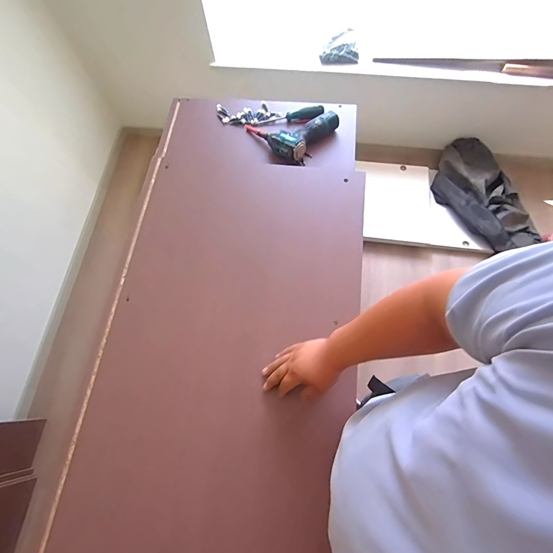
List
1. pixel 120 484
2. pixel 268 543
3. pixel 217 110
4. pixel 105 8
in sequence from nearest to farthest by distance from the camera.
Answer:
pixel 268 543
pixel 120 484
pixel 217 110
pixel 105 8

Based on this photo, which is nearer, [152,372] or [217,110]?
[152,372]

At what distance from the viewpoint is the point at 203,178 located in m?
0.877

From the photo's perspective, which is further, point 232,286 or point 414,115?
point 414,115

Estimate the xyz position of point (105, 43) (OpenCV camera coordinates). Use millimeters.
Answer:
(-798, -1090, 1504)

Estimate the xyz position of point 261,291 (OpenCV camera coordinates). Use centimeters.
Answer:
(-3.6, 3.8, 79.1)

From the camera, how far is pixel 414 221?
1761 millimetres

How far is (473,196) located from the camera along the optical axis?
1.552 m

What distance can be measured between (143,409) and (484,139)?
6.410ft

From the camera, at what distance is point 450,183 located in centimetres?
158.7

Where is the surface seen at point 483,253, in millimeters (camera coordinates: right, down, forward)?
(978, -108, 1515)

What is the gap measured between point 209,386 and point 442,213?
5.023 feet

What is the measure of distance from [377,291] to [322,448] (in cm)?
100.1

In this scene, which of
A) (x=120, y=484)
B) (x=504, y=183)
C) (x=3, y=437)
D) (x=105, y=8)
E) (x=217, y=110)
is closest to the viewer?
(x=120, y=484)

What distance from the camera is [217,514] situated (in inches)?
22.94

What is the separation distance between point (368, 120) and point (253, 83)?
2.015 ft

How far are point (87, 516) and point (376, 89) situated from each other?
5.880ft

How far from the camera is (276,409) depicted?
69.7 centimetres

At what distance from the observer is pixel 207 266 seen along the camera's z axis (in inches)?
31.14

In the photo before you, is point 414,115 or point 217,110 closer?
point 217,110

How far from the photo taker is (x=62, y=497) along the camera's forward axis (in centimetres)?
62.3

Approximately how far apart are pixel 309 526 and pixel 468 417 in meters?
0.511

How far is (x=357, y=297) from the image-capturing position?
721 millimetres
